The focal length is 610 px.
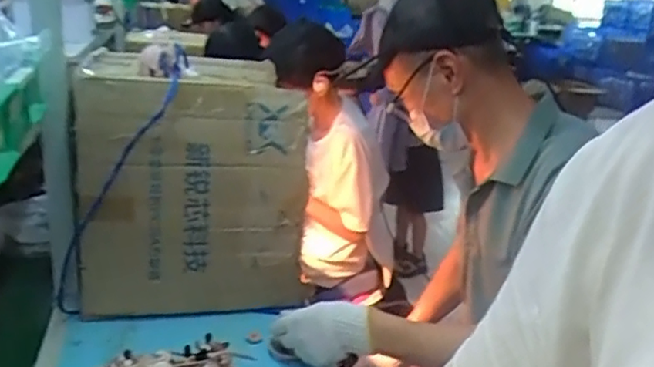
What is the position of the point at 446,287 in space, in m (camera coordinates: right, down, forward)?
(0.260, 0.227, 1.333)

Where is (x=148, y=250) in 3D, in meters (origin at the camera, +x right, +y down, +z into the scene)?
(-0.295, 0.110, 1.014)

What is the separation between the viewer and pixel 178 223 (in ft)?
3.370

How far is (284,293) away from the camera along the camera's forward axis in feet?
3.635

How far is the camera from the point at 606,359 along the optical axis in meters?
0.246

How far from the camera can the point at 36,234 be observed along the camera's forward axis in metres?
1.222

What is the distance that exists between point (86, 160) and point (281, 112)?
0.323 metres

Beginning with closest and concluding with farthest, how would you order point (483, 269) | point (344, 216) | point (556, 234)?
point (556, 234)
point (483, 269)
point (344, 216)

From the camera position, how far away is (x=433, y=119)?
98.3 cm

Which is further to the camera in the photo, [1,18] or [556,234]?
[1,18]

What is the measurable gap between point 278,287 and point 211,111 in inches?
13.20

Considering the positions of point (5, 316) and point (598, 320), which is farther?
point (5, 316)

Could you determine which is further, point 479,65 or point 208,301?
point 208,301

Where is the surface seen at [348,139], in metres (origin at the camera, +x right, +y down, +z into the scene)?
(0.057, -0.113, 1.589)

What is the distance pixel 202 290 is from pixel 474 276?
45.8 cm

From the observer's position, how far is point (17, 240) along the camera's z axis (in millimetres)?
1213

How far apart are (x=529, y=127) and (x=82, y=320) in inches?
31.34

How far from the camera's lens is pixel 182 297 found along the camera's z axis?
1.054 m

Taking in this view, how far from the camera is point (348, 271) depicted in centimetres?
171.6

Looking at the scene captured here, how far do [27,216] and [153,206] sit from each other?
1.170 feet

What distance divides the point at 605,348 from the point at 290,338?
2.310 ft

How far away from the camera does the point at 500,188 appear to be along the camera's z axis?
3.051 ft

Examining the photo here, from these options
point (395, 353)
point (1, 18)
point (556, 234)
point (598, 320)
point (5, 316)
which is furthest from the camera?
point (5, 316)
